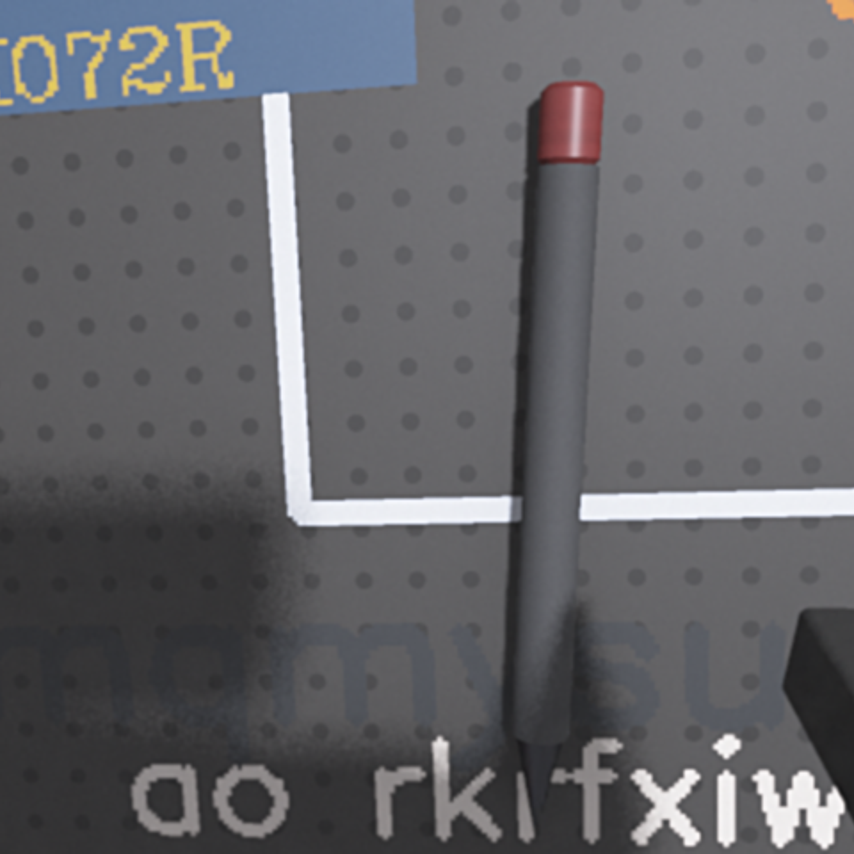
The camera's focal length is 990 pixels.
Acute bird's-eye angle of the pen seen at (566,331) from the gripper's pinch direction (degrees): 90
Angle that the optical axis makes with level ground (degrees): 81
